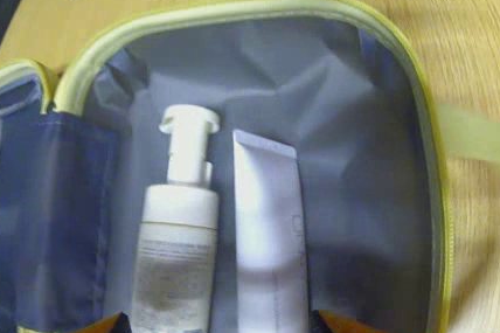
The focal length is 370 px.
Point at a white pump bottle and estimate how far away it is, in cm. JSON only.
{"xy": [174, 256], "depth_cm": 19.8}
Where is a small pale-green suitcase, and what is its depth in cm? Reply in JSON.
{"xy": [426, 116], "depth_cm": 14.0}
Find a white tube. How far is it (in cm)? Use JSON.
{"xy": [269, 272], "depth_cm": 18.8}
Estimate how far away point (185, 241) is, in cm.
20.1
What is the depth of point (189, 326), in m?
0.186
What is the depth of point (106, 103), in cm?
25.8
